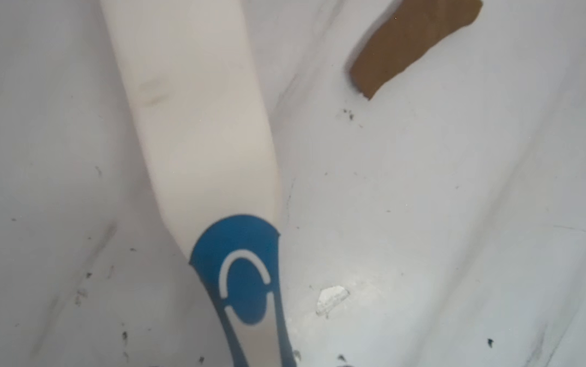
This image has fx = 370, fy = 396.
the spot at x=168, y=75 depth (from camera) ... 0.09 m
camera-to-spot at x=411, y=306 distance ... 0.14 m
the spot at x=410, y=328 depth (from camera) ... 0.14 m
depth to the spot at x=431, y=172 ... 0.14 m
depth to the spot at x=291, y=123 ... 0.13 m
